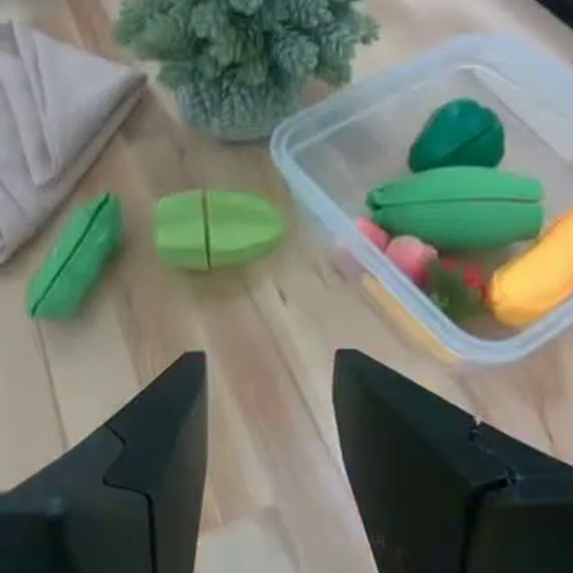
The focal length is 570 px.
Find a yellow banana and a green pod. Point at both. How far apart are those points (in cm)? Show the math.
Yellow banana: at (545, 275), depth ≈ 28.8 cm
Green pod: at (64, 279), depth ≈ 31.9 cm
Gap in the image plane ≈ 25.1 cm
Depth gap = 31.9 - 28.8 = 3.1 cm
Distance = sqrt(gap in the image plane^2 + depth gap^2) = sqrt(25.1^2 + 3.1^2) = 25.3 cm
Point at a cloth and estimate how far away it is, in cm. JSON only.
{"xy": [25, 119], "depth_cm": 40.3}
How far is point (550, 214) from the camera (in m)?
0.35
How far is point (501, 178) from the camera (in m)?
0.31
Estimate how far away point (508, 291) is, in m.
0.28
